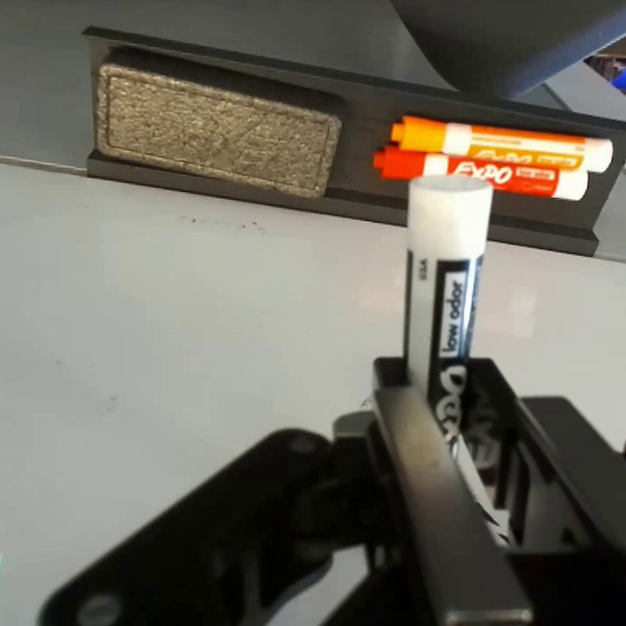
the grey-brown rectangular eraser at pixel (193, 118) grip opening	56mm
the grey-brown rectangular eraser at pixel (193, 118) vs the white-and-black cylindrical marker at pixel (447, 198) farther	the grey-brown rectangular eraser
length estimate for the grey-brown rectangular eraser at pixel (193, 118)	127mm
